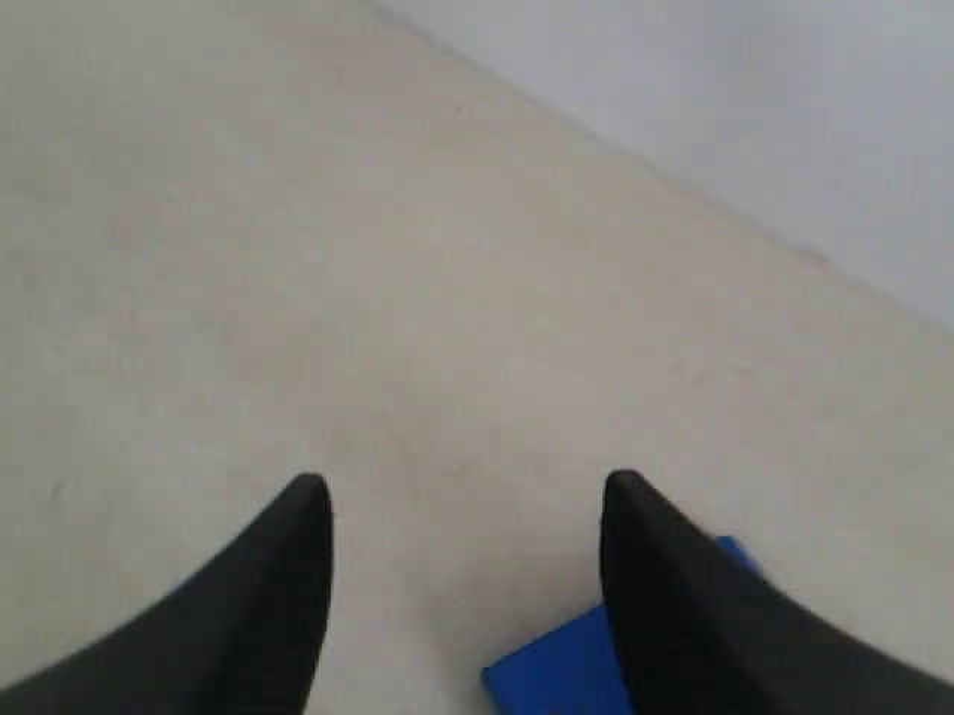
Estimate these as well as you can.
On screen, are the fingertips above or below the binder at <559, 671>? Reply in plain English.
In the frame, the fingertips are above the binder at <559, 671>.
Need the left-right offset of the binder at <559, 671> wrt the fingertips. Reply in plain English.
Lining my fingers up with the binder at <559, 671> takes a sideways move of 4 centimetres to the right.
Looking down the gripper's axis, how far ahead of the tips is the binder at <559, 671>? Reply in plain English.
Projected onto the approach axis, the distance from the fingertips to the binder at <559, 671> comes to 16 centimetres.
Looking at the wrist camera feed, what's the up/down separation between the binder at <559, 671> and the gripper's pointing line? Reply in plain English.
To line the gripper up with the binder at <559, 671> in its own frame, it must move 20 centimetres down.
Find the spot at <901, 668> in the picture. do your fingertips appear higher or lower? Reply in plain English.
The fingertips are higher in the picture.
